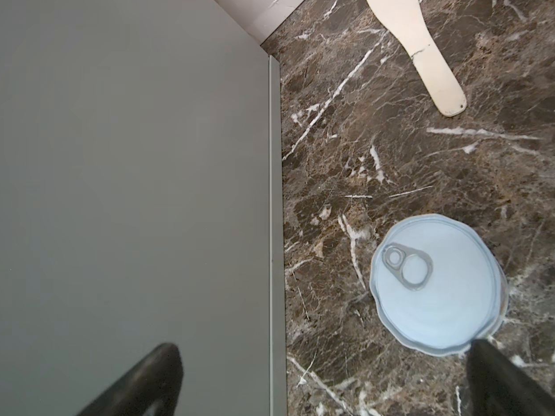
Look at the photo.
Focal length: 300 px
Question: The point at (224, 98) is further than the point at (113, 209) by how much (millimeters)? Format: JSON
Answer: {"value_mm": 111}

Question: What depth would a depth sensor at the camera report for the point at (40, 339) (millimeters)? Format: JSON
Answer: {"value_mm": 176}

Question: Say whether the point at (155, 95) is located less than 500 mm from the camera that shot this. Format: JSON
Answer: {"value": true}

